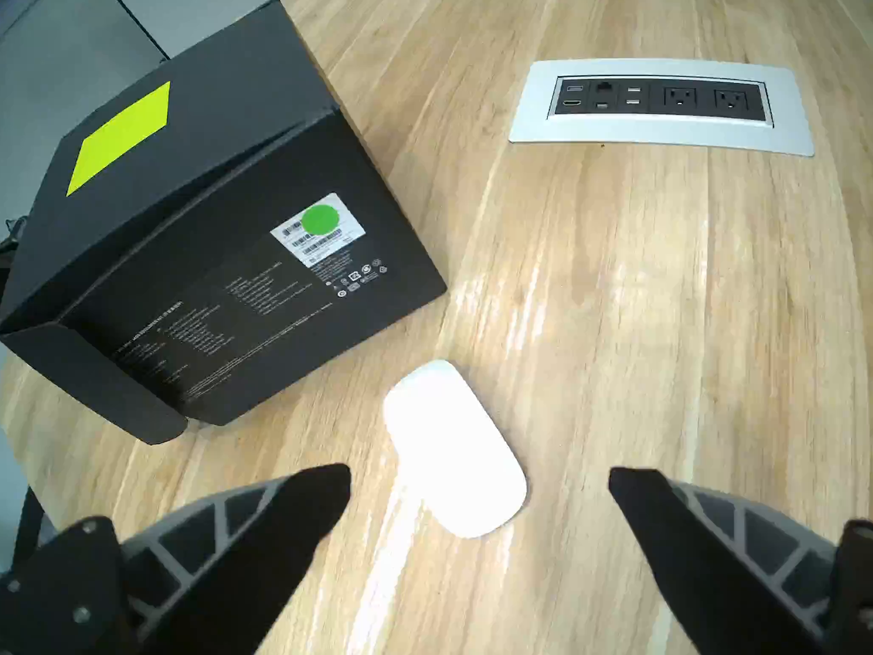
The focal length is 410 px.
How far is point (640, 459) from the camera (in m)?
0.226
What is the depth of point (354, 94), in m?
0.445
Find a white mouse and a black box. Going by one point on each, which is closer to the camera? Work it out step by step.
White mouse: pixel (457, 459), depth ≈ 24.7 cm
Black box: pixel (216, 236), depth ≈ 18.0 cm
Depths: 18.0 < 24.7
Closer to the camera: black box
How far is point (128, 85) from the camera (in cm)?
142.3
